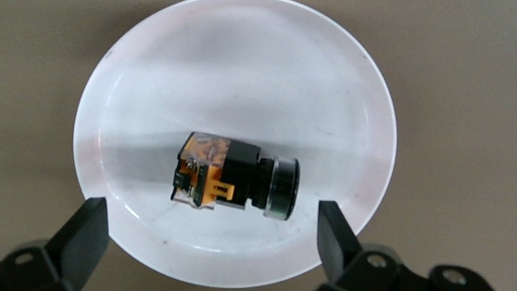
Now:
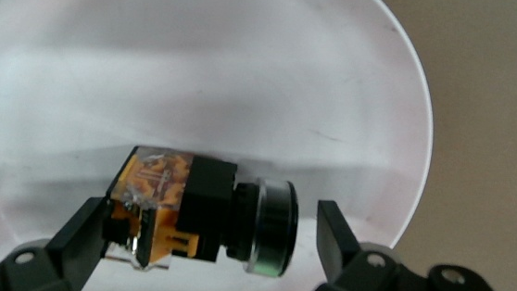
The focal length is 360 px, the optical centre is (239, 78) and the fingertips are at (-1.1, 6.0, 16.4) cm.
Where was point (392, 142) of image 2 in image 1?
[370, 138]
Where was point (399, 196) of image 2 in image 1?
[376, 178]
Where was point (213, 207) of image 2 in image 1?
[244, 168]
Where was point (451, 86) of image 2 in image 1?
[413, 99]
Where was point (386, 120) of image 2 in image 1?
[365, 122]
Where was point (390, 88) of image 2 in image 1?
[367, 98]
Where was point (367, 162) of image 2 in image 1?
[353, 151]
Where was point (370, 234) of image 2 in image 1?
[357, 206]
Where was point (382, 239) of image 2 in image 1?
[365, 209]
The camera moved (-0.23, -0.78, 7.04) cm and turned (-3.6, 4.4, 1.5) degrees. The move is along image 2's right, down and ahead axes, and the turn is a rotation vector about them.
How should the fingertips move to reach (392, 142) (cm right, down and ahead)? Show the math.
Same point in image 1: (370, 138)
Lens distortion: small
Corrected for the turn = (370, 138) rotated by (3.6, -4.4, -1.5) degrees = (340, 111)
Disparity in x = 340 − 392 = -52 px
Pixels from centre = 340 − 239 = 101 px
Depth = (focal length × move right − pixels from centre × move ahead) ÷ disparity = (360 × (-0.23) − 101 × 7.04) ÷ (-52) = (-82.8 − 711.04) ÷ (-52) = -793.84 ÷ (-52) = 15.3 cm
Right of the camera = (x − centre x) × depth ÷ focal length = (392 − 239) × 15.3 ÷ 360 = 6.5 cm
Down from the camera = (y − centre y) × depth ÷ focal length = (142 − 78) × 15.3 ÷ 360 = 2.7 cm
From the fingertips = (right, down, depth) − fingertips = (6.5, 2.7, 15.3) − (-1.1, 6.0, 16.4) = (7.6, -3.3, -1.1) cm
Between the fingers? no
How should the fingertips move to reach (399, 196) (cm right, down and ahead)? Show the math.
Same point in image 1: (376, 178)
Lens distortion: small
Corrected for the turn = (376, 178) rotated by (3.6, -4.4, -1.5) degrees = (346, 149)
Disparity in x = 346 − 399 = -53 px
Pixels from centre = 346 − 239 = 107 px
Depth = (focal length × move right − pixels from centre × move ahead) ÷ disparity = (360 × (-0.23) − 107 × 7.04) ÷ (-53) = (-82.8 − 753.28) ÷ (-53) = -836.08 ÷ (-53) = 15.8 cm
Right of the camera = (x − centre x) × depth ÷ focal length = (399 − 239) × 15.8 ÷ 360 = 7.0 cm
Down from the camera = (y − centre y) × depth ÷ focal length = (196 − 78) × 15.8 ÷ 360 = 5.2 cm
From the fingertips = (right, down, depth) − fingertips = (7.0, 5.2, 15.8) − (-1.1, 6.0, 16.4) = (8.1, -0.8, -0.6) cm
Between the fingers? no
